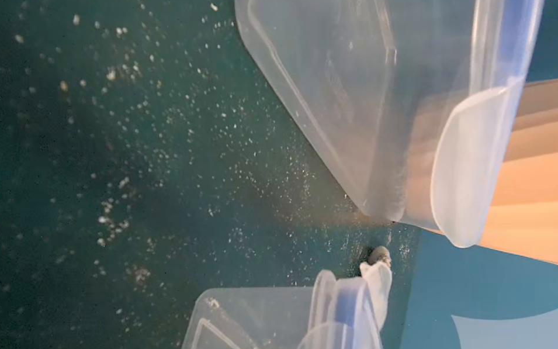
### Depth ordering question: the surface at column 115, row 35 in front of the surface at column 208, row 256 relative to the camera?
Yep.

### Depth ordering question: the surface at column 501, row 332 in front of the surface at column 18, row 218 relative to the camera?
Nope.

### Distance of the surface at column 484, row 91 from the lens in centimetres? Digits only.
10.2

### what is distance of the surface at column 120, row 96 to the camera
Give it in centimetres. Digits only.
9.4

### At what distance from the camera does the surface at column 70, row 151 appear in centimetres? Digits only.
8.4

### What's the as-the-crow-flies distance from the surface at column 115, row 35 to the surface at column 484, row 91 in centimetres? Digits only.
9.1

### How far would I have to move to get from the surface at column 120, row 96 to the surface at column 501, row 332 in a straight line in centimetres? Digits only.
71.8

